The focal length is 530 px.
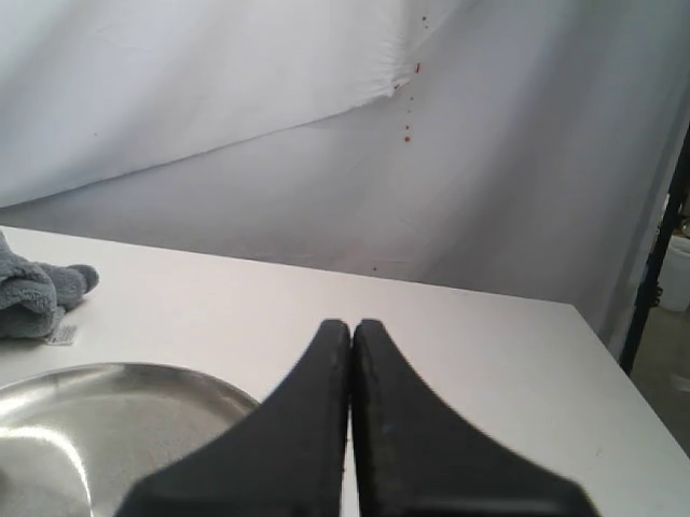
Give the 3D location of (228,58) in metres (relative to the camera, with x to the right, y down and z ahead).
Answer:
(-0.192, -0.296, 0.885)

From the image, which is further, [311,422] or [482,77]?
[482,77]

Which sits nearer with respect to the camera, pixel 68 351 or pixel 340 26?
pixel 68 351

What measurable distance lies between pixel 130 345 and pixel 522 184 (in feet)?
2.389

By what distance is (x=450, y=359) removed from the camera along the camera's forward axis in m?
0.549

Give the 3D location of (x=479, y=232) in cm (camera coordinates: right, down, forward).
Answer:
(25.3, -1.0, 99.5)

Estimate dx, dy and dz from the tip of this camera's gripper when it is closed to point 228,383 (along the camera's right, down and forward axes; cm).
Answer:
(-9.6, 8.6, 31.4)

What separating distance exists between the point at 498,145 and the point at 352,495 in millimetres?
715

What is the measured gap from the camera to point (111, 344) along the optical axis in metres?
0.492

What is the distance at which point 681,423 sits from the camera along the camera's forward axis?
177.1 centimetres

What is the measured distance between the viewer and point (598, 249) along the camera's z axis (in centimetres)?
100.5

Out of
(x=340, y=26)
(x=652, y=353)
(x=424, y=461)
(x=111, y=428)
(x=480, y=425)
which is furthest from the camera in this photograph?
(x=652, y=353)

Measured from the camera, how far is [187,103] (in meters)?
0.908

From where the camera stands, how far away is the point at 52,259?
24.62 inches

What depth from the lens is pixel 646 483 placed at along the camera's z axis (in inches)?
16.84

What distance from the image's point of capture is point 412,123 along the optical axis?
931 millimetres

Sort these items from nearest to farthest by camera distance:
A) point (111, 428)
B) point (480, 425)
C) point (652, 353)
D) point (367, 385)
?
1. point (367, 385)
2. point (111, 428)
3. point (480, 425)
4. point (652, 353)

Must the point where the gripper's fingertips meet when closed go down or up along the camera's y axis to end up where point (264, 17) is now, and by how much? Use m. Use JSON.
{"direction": "up", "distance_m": 0.388}

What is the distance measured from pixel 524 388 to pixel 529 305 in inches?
7.67

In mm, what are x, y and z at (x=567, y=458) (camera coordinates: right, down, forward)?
(184, 181, 440)

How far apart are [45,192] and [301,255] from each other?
1.530 feet

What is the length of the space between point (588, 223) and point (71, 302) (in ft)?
2.813

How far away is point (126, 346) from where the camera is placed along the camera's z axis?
492mm

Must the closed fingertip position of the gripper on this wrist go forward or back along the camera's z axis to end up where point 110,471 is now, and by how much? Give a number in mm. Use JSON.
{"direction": "forward", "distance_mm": 244}

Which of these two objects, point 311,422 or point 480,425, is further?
point 480,425

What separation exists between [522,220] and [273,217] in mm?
461

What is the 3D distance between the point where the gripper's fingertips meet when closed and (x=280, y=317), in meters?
0.465
